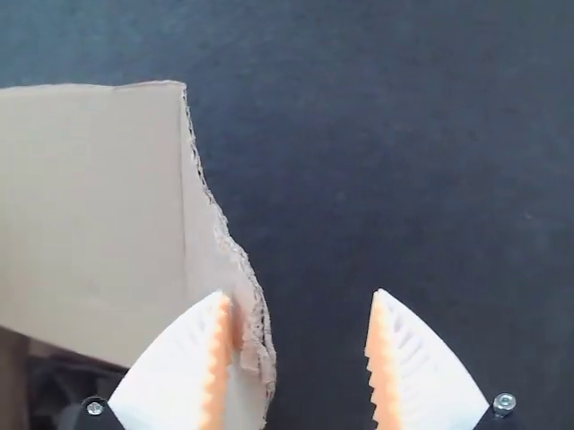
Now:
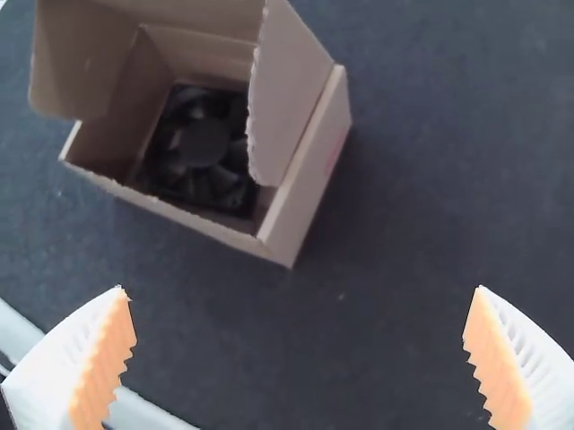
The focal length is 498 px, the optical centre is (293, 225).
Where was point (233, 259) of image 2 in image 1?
out of view
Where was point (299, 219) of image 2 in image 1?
out of view
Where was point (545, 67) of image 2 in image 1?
[544, 283]
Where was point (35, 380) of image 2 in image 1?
on the gripper
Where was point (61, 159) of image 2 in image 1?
out of view
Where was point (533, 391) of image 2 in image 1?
on the gripper
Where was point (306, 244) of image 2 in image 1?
out of view
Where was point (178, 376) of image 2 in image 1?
out of view
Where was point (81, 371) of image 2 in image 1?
on the gripper
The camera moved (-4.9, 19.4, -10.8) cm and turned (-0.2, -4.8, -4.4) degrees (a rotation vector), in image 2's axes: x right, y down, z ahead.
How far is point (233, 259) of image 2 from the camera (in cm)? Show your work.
In image 1: out of view, so can't triangulate
Estimated depth ≈ 37.4 cm
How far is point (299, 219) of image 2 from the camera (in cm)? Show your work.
In image 1: out of view, so can't triangulate
Estimated depth ≈ 33.5 cm
